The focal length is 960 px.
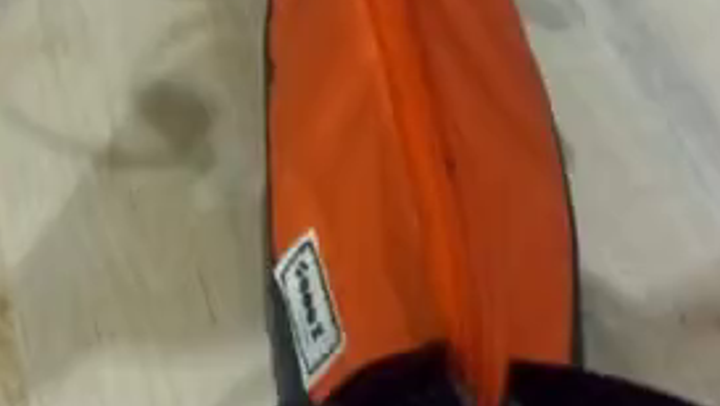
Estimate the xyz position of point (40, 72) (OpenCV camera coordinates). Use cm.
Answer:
(-12.1, -4.9, 35.8)

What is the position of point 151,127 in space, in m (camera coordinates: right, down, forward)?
(-0.075, -0.027, 0.344)

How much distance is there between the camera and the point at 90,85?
1.164 feet

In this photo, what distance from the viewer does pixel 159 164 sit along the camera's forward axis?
0.33 metres

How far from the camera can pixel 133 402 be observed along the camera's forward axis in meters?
0.28

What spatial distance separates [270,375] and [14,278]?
92 millimetres

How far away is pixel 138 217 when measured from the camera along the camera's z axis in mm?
321

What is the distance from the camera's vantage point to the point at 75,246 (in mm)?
314

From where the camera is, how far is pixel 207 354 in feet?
0.96

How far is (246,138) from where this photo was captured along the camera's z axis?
341 millimetres

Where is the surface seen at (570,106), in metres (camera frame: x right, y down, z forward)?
(0.074, -0.033, 0.354)

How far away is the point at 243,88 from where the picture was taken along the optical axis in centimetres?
35.5

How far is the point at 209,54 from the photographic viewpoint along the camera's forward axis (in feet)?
1.20
